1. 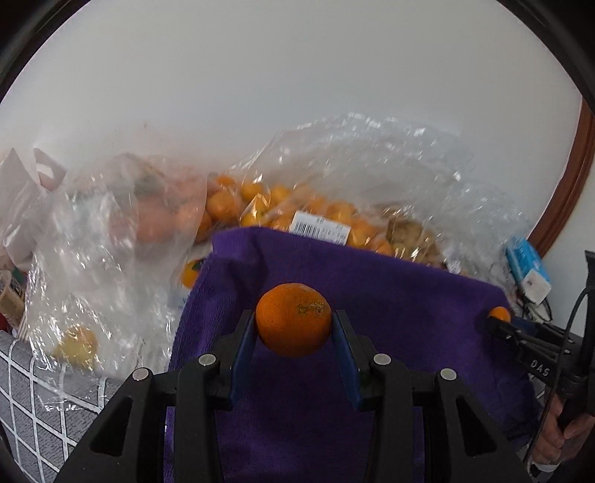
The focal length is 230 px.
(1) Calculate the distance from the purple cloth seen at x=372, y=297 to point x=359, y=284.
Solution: 1.8cm.
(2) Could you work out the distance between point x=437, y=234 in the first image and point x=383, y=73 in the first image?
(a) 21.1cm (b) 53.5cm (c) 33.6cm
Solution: a
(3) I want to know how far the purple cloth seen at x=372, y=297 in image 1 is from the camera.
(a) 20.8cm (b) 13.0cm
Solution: a
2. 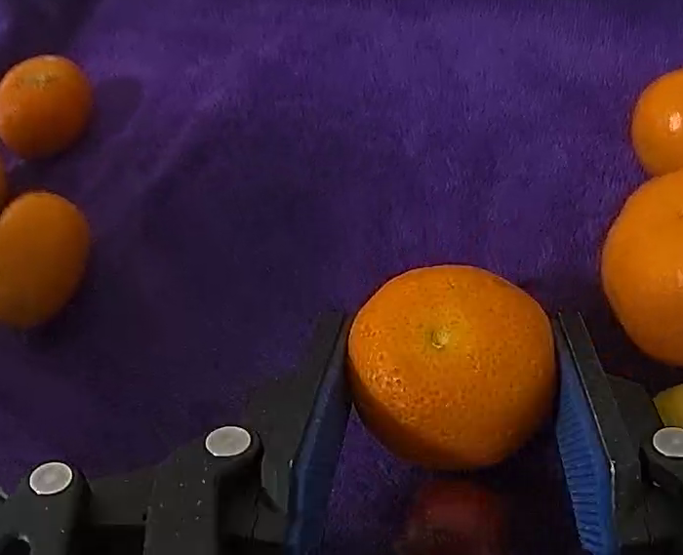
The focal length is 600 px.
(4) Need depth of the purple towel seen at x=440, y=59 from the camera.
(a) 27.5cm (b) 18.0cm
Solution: b
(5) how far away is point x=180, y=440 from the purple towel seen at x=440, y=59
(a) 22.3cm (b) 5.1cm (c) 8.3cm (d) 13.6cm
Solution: d
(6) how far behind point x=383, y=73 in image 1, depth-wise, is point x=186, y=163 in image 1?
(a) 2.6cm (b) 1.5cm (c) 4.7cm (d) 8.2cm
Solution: d
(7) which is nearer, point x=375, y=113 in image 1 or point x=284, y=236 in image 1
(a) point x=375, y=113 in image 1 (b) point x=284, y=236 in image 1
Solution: b
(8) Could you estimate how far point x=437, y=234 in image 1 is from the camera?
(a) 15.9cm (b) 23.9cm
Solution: b
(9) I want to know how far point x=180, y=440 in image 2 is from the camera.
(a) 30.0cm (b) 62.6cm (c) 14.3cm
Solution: c
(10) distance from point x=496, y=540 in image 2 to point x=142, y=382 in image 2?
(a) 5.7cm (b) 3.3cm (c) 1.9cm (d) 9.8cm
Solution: d
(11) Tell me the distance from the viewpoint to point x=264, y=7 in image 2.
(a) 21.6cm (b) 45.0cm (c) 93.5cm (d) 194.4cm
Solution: a
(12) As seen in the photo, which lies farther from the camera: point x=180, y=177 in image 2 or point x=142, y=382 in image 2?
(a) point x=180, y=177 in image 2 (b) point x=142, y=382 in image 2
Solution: a
